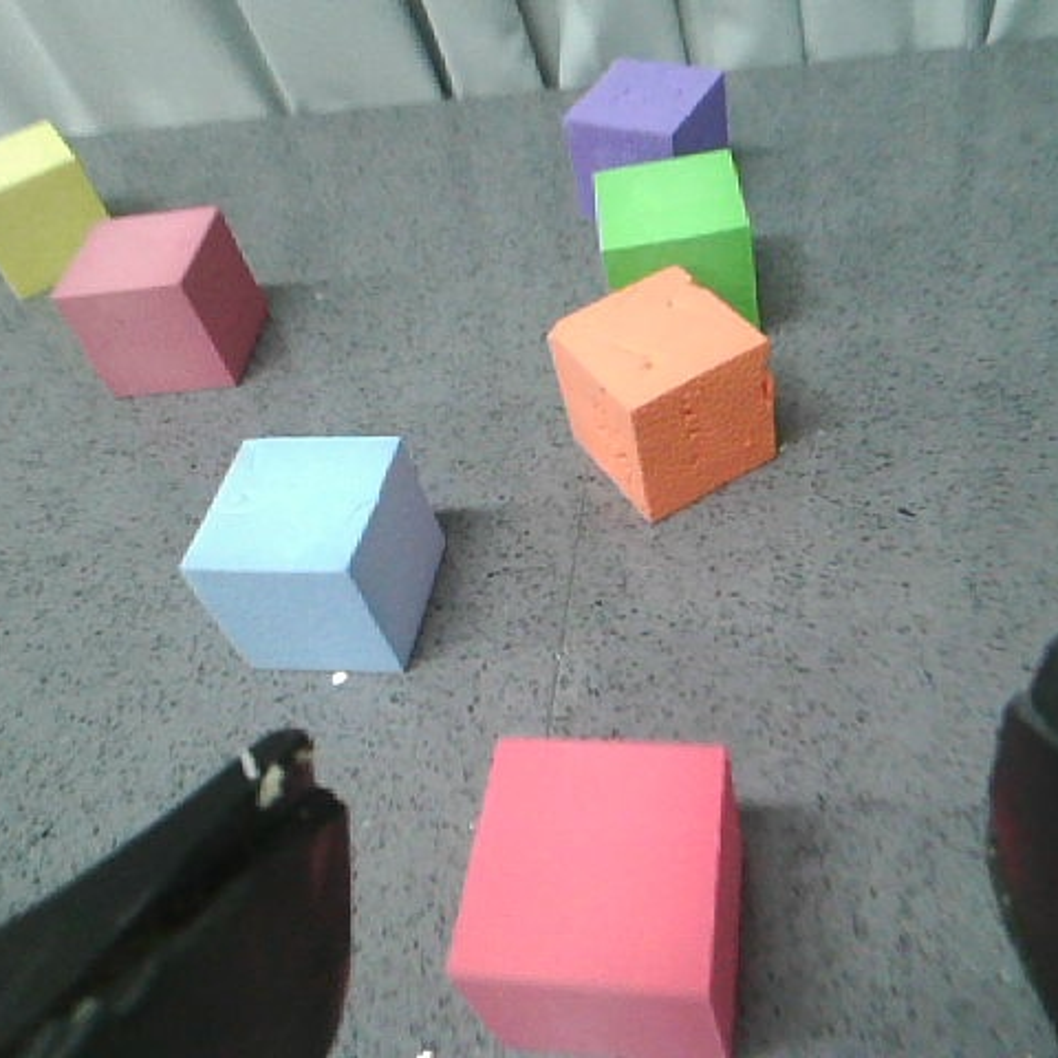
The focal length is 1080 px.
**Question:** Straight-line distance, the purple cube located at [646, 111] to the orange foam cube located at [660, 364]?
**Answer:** about 18.2 centimetres

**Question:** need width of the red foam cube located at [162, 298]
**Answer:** about 8.8 centimetres

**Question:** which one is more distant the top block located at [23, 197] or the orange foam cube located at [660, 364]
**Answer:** the top block

